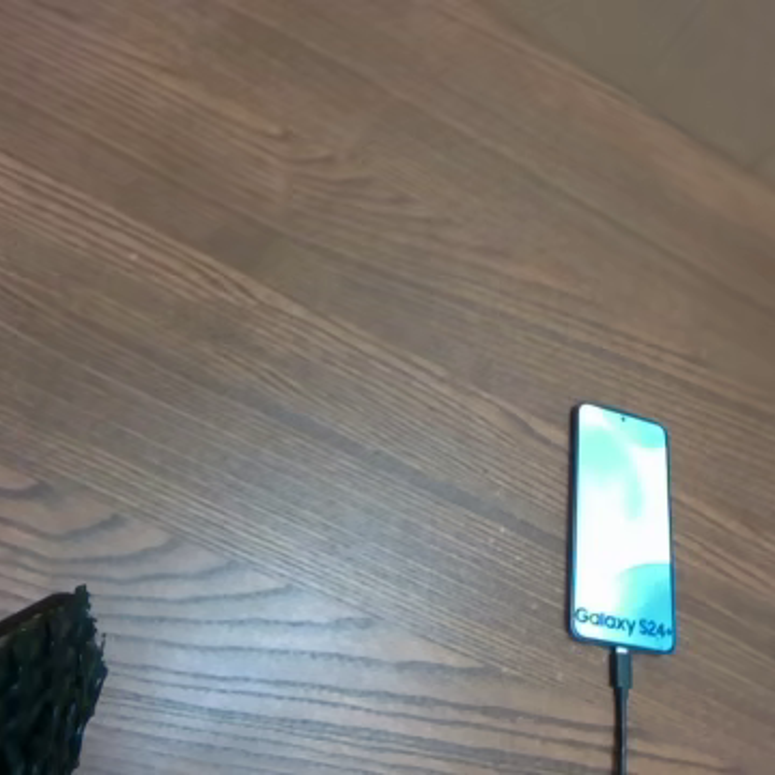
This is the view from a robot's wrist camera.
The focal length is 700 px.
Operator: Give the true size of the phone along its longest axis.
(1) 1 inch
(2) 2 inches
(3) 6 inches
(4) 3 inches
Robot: (3)
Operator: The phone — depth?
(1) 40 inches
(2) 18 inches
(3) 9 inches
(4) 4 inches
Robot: (2)
